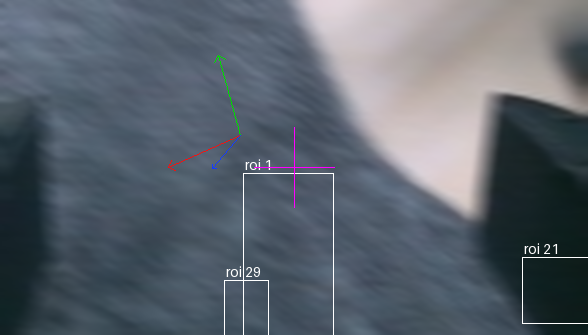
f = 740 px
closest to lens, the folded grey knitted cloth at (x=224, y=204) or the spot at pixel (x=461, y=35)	the folded grey knitted cloth at (x=224, y=204)
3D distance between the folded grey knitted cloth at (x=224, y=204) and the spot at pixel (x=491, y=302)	2 inches
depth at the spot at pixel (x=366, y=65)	8 inches
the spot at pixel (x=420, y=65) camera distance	8 inches
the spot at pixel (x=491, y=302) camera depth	6 inches
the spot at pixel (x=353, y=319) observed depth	5 inches
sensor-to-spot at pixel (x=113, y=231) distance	5 inches
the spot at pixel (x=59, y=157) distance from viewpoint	5 inches
